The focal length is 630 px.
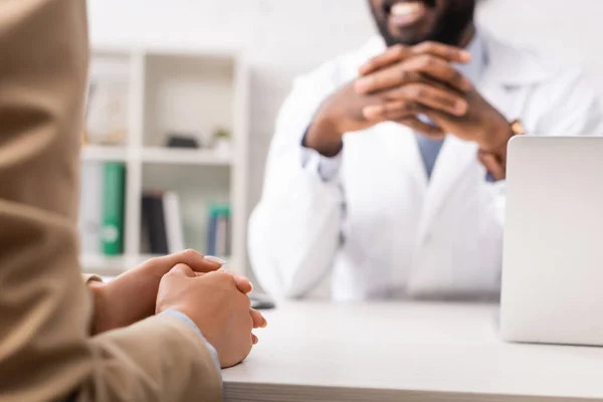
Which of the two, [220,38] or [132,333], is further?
[220,38]

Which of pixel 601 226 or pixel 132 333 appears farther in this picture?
pixel 601 226

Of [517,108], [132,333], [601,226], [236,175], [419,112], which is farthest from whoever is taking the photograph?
[236,175]

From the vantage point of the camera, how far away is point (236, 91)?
2971mm

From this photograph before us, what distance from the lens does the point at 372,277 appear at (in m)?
2.00

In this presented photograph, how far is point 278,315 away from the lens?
1217 mm

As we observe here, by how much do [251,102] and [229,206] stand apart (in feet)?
1.73

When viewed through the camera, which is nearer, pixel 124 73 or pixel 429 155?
pixel 429 155

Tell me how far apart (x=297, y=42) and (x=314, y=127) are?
1.46 meters

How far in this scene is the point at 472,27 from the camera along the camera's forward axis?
224 centimetres

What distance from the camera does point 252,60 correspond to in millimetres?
3072

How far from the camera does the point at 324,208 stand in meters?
1.81

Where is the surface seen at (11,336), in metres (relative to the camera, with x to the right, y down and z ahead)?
(-0.21, 0.10, 0.46)

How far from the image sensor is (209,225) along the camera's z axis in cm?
294

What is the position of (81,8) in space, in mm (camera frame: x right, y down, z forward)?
(-183, -161, 524)

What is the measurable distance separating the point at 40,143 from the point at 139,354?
0.66 ft

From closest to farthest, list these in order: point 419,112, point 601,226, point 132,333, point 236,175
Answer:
point 132,333 → point 601,226 → point 419,112 → point 236,175

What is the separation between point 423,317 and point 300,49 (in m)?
2.07

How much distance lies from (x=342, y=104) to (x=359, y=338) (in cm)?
84

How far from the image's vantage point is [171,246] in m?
2.92

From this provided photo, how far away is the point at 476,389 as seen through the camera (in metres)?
0.65

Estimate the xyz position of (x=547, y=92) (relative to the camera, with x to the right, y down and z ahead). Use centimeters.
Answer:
(81, -36, 208)

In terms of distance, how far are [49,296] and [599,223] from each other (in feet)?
2.49
